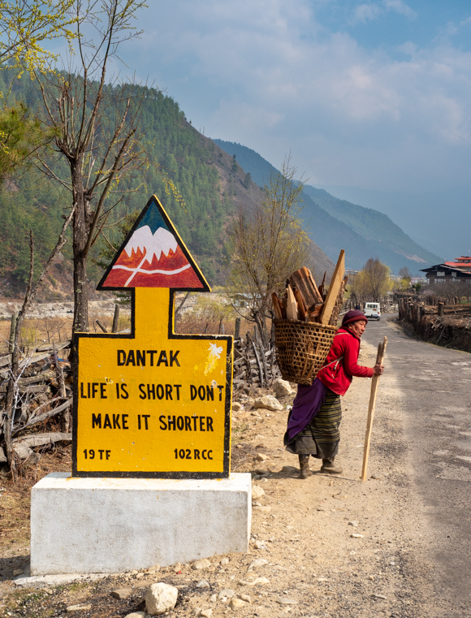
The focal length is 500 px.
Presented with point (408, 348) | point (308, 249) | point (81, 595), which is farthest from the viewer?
point (408, 348)

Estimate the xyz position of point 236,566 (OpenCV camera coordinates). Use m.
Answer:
(0.01, 1.76, 3.43)

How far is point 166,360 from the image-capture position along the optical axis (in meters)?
3.66

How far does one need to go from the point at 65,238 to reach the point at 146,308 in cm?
242

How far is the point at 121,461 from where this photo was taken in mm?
3654

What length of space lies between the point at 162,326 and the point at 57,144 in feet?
16.4

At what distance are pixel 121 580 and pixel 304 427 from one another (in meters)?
2.36

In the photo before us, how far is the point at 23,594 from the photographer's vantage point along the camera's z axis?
335 centimetres

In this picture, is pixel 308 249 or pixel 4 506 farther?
pixel 308 249

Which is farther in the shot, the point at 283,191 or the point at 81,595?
the point at 283,191

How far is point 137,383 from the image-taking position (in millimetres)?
3668

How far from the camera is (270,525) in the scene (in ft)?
13.8

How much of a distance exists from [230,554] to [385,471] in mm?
2759

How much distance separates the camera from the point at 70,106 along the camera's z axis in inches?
286

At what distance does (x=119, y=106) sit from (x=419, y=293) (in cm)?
6824

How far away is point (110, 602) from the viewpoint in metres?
3.13

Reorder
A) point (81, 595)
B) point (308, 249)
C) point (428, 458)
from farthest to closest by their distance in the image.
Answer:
point (308, 249)
point (428, 458)
point (81, 595)

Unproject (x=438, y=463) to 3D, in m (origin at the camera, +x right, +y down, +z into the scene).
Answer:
(2.44, 1.86, 6.04)

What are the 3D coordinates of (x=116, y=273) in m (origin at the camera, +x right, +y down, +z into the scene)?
(-0.88, -0.26, 3.72)

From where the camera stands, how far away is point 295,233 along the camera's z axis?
1537cm

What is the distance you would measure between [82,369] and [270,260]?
37.0 feet

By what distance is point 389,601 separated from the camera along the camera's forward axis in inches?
122

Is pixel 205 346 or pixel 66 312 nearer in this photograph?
pixel 205 346
